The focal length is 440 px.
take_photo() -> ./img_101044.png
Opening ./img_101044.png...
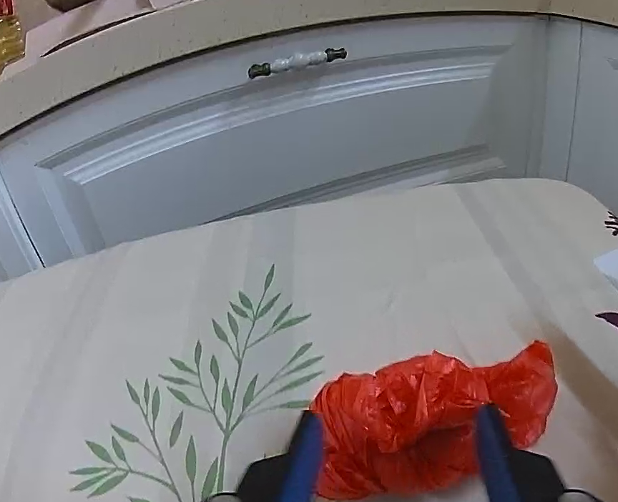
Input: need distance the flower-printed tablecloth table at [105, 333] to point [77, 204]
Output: roughly 12.7 in
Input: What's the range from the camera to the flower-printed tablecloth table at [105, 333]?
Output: roughly 10.1 in
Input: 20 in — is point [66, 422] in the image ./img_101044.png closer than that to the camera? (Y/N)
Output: Y
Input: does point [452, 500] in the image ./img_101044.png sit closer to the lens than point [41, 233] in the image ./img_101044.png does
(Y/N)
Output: Y
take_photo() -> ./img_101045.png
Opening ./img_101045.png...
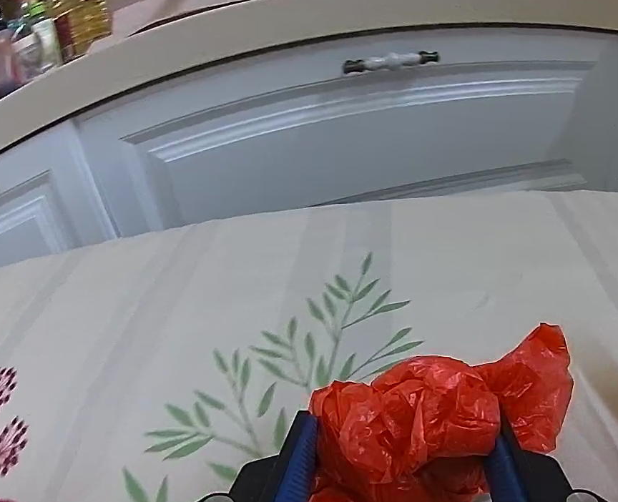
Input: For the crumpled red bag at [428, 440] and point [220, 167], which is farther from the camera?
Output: point [220, 167]
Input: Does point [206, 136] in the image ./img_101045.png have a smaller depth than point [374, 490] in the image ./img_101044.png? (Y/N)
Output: N
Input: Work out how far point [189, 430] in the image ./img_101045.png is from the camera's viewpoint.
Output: roughly 7.3 in
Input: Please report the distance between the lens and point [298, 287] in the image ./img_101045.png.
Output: roughly 10.4 in
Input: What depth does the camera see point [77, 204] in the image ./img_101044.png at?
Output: roughly 20.0 in
